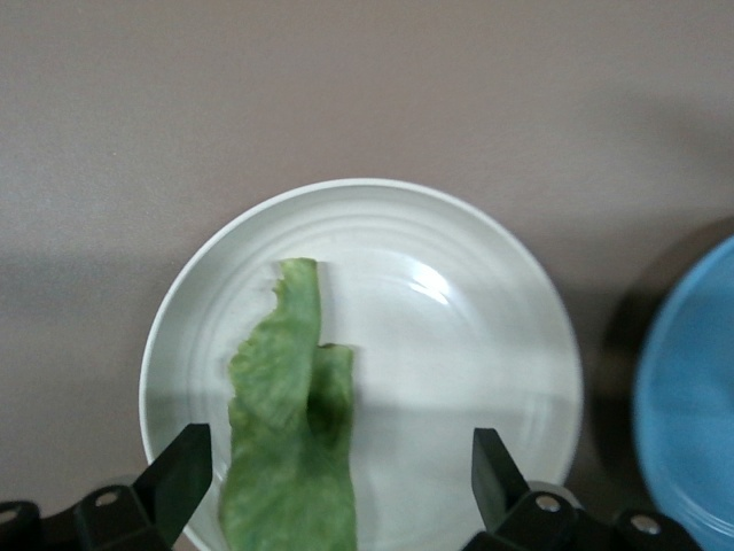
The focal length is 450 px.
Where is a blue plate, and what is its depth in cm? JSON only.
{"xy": [694, 367], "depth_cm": 22.8}
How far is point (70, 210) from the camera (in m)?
0.209
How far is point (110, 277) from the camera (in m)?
0.213
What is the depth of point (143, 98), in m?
0.209
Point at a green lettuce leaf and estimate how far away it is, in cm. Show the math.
Location: (287, 490)
Opposite edges: (229, 404), (352, 404)
Span in pixels = 352 - 229 = 123 px
Real span ~ 5.8 cm
Distance = focal length * real span / span in pixels = 450 * 5.8 / 123 = 21.2 cm
